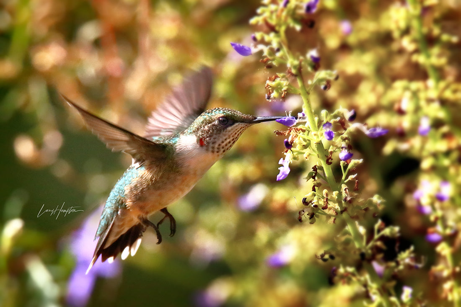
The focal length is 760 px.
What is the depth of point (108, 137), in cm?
24.5
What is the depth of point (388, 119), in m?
0.329
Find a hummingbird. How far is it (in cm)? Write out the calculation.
Pixel: (162, 161)
Opposite edges: (87, 273), (211, 70)
Span in pixels = sqrt((211 - 87)**2 + (273 - 70)**2) = 238 px
Actual span ~ 8.1 cm
Depth = focal length * actual span / span in pixels = 760 * 8.1 / 238 = 25.9 cm
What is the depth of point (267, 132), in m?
0.350
